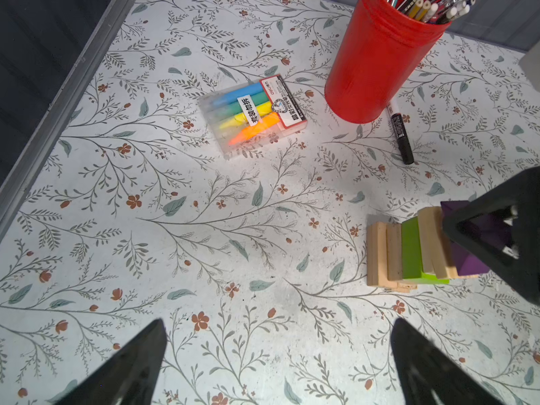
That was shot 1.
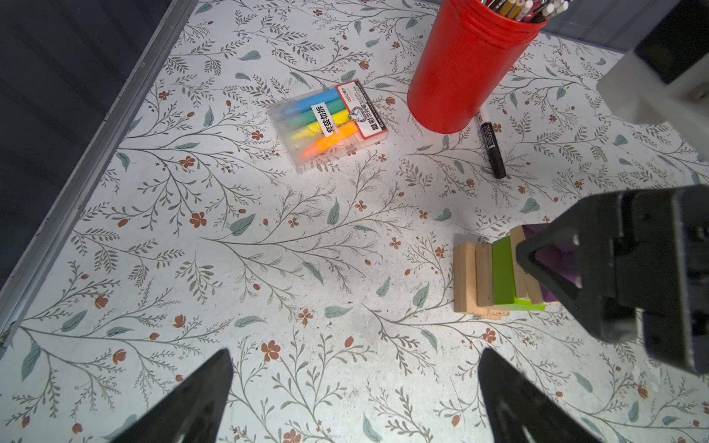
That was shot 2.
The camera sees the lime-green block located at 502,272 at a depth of 24cm.
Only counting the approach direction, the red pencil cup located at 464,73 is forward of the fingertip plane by 27cm.
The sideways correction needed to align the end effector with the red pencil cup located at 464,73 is 13cm to the right.
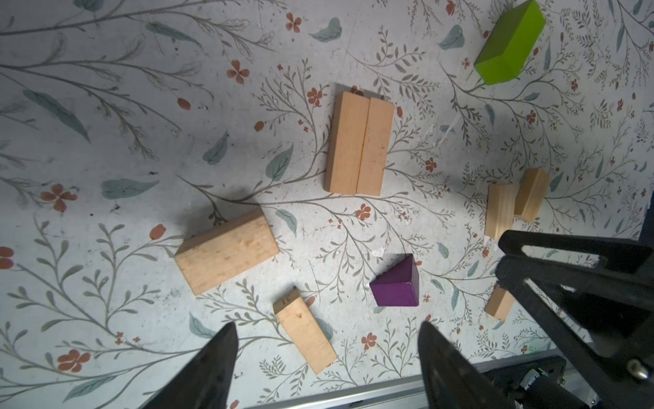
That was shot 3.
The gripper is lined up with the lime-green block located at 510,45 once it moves 17cm to the right and 12cm up.
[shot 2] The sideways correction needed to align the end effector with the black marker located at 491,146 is 20cm to the right.
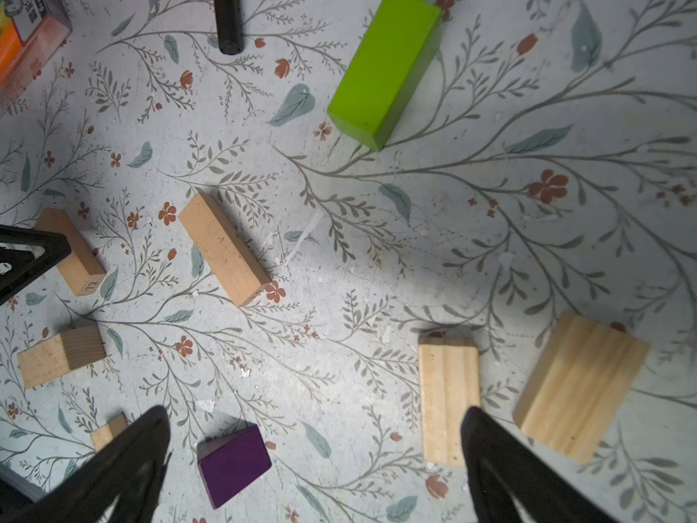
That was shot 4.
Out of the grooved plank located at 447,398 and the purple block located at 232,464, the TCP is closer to the grooved plank.
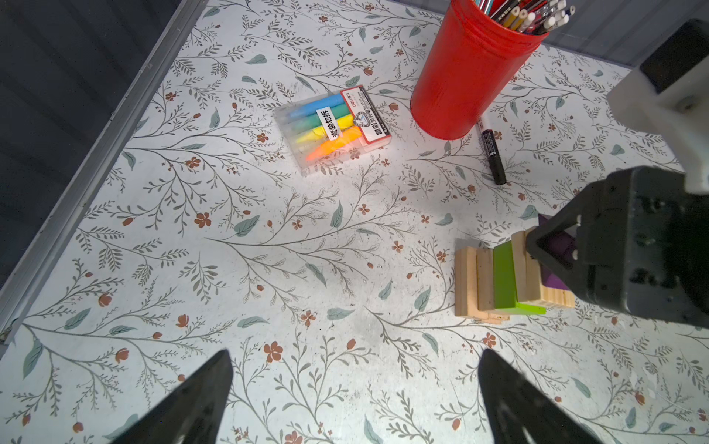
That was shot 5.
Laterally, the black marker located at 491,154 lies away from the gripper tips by 21cm to the right.
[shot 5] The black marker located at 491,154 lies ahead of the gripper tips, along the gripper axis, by 31cm.
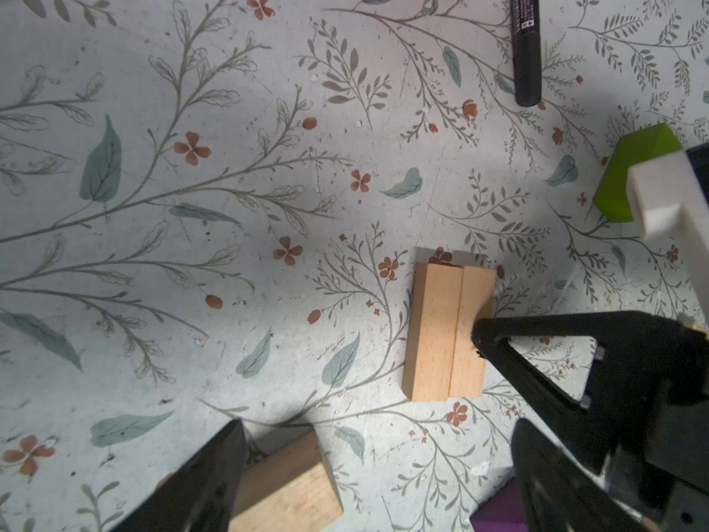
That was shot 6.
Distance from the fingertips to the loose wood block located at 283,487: 7cm.
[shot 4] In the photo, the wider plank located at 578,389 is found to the right of the gripper.
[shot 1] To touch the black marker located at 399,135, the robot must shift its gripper 20cm to the right, 1cm up and 31cm forward.
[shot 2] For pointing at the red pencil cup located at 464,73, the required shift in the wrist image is up.
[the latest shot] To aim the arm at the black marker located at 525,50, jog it 10cm to the right and 12cm up.
